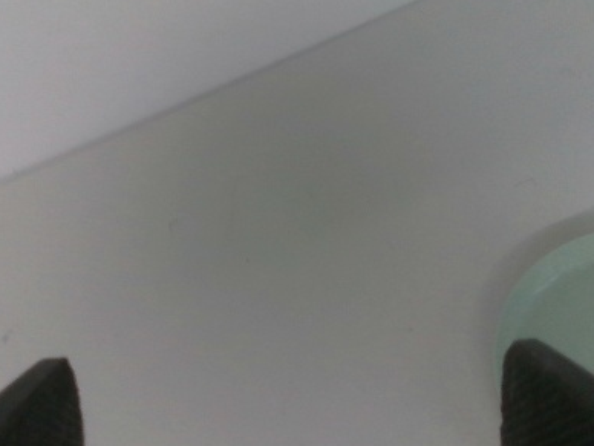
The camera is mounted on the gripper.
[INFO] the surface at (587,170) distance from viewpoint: 52.5 cm
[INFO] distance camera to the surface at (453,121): 57.1 cm
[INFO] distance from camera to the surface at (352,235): 52.7 cm
